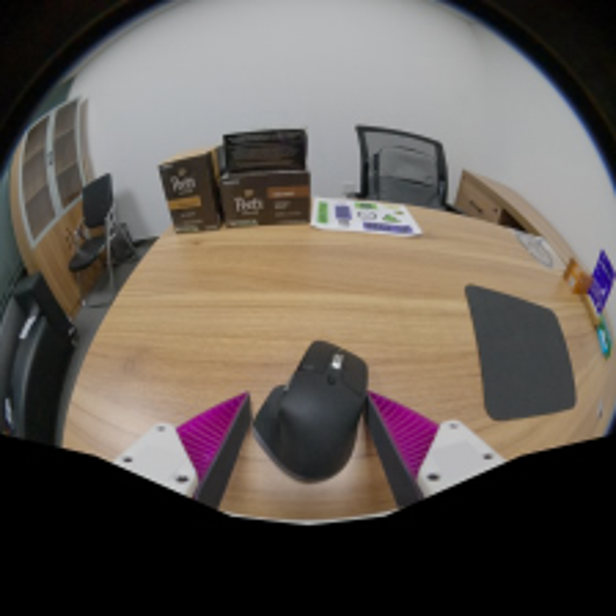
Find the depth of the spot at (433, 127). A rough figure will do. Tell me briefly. Estimated at 107 cm.
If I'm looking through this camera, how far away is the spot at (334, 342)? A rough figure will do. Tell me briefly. Roughly 24 cm.
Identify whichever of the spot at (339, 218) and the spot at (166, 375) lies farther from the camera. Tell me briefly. That would be the spot at (339, 218).
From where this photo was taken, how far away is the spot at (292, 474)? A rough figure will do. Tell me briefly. It's about 15 cm away.
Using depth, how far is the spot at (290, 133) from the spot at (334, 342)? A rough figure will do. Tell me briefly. That's roughly 30 cm.
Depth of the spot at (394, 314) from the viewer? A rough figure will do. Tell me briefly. I'd estimate 26 cm.
